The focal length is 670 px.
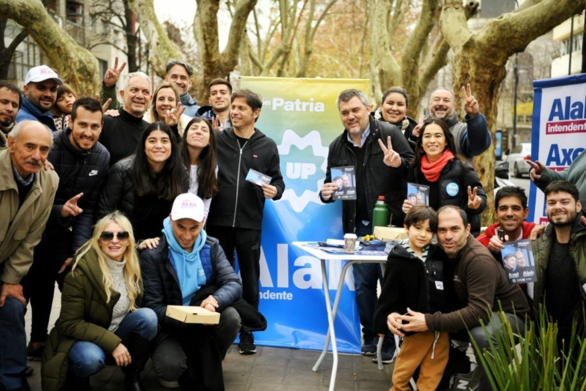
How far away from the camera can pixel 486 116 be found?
35.1 ft

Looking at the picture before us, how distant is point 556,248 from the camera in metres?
4.52

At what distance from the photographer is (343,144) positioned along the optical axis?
5.79 m

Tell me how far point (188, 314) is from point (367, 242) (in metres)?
1.58

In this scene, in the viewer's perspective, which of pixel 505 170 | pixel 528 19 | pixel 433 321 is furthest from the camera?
pixel 505 170

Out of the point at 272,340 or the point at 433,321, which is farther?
the point at 272,340

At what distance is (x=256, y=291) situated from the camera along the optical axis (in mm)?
5793

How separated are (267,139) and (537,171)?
227cm

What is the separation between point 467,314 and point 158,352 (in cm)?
211

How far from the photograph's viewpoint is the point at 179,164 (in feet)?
16.8

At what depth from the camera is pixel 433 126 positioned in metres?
5.16

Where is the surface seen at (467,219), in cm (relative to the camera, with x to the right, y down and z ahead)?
(135, 18, 513)

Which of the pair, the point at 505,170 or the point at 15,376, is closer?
the point at 15,376

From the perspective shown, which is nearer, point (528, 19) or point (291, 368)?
point (291, 368)

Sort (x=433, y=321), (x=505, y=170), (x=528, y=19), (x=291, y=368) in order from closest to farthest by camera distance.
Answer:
1. (x=433, y=321)
2. (x=291, y=368)
3. (x=528, y=19)
4. (x=505, y=170)

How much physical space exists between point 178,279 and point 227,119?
205 cm

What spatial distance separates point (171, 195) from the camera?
5031 mm

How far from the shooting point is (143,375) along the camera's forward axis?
5184 mm

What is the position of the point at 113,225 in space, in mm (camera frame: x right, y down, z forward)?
(-1235, 206, 4578)

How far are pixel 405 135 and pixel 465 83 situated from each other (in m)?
4.81

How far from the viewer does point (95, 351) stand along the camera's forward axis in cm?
434

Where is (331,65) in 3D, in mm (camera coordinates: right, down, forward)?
(2326, -7909, 40656)

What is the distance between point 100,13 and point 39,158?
2053 cm
